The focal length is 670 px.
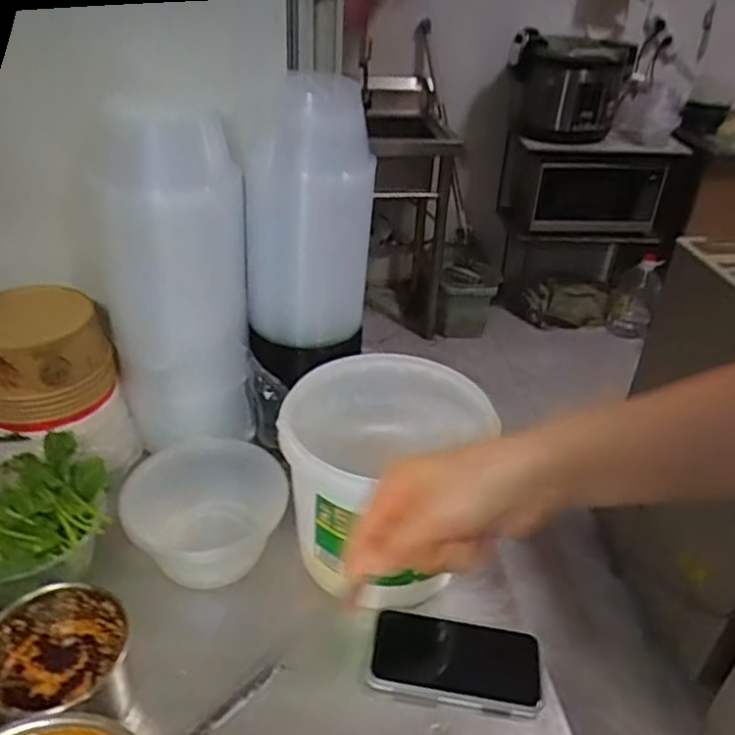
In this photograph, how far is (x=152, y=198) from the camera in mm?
729

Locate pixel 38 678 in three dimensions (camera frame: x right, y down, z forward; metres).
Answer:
(-0.284, 0.269, 0.577)

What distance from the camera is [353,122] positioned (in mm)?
759

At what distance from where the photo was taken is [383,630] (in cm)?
66.8

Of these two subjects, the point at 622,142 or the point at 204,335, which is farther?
the point at 622,142

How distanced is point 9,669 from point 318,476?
0.310 meters

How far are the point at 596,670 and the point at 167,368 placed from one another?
1316mm

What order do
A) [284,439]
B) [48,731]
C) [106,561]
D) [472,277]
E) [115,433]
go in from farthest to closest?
[472,277]
[115,433]
[106,561]
[284,439]
[48,731]

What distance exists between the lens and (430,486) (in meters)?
0.372

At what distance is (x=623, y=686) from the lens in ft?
5.143

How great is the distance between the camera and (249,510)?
0.795m

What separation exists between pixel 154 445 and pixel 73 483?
16.1cm

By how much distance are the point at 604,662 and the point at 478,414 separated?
3.913ft

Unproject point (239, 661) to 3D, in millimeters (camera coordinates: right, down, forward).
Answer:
(-130, 298, 677)

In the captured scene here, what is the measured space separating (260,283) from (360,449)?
23.9 centimetres

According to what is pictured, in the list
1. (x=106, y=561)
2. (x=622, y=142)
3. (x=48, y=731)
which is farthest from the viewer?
(x=622, y=142)

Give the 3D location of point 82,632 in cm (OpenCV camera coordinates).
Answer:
(-26.4, 24.6, 62.0)

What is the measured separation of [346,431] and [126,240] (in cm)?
32.9

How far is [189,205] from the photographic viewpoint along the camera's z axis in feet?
2.442

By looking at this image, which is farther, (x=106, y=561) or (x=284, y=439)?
(x=106, y=561)

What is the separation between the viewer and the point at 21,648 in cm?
59.2

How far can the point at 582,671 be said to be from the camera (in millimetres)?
1593

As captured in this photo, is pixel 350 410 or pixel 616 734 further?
pixel 616 734
